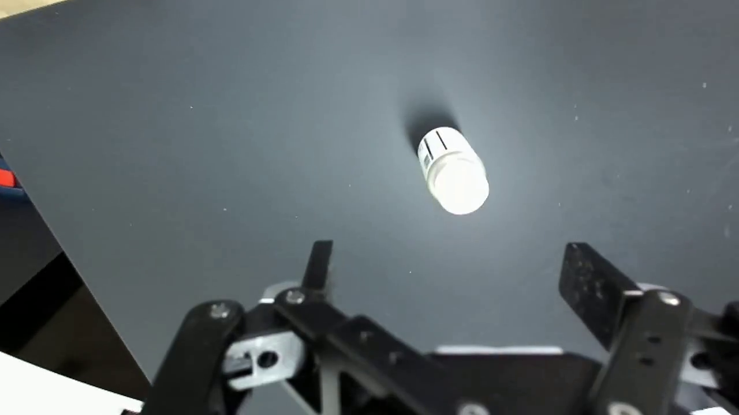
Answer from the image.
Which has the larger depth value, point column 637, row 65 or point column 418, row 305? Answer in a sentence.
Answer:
From the camera's viewpoint, the farther of point column 637, row 65 and point column 418, row 305 is point column 418, row 305.
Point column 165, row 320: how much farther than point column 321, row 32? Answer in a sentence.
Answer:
Along the optical axis, point column 165, row 320 is offset behind point column 321, row 32 by 149 mm.
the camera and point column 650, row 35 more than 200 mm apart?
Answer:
yes
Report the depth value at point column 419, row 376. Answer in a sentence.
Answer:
The estimated depth of point column 419, row 376 from the camera is 78 mm.
